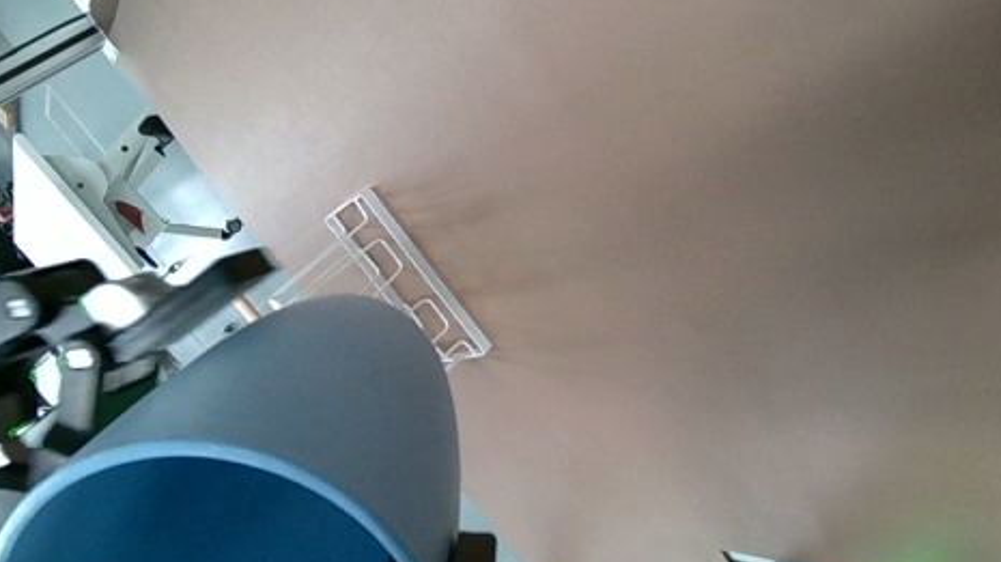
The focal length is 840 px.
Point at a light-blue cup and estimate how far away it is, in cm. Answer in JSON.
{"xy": [244, 513], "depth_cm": 20.4}
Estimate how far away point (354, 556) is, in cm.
20.1
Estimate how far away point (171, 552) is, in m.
0.18
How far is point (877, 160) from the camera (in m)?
0.46
